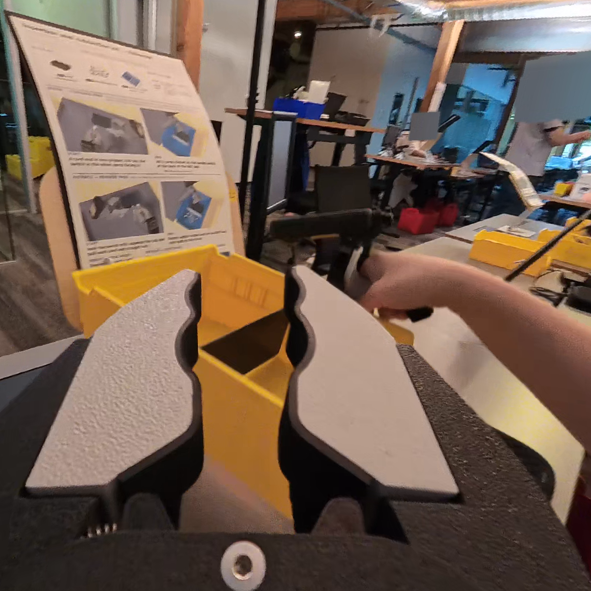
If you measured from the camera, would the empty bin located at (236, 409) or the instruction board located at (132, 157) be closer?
empty bin

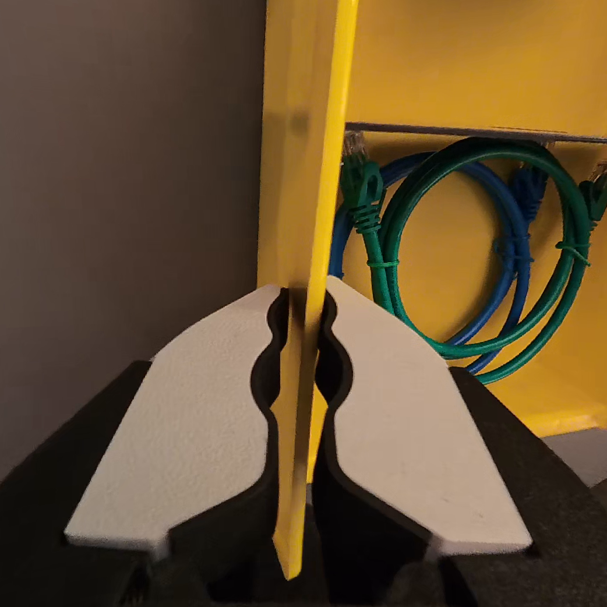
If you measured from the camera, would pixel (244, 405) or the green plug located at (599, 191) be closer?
pixel (244, 405)

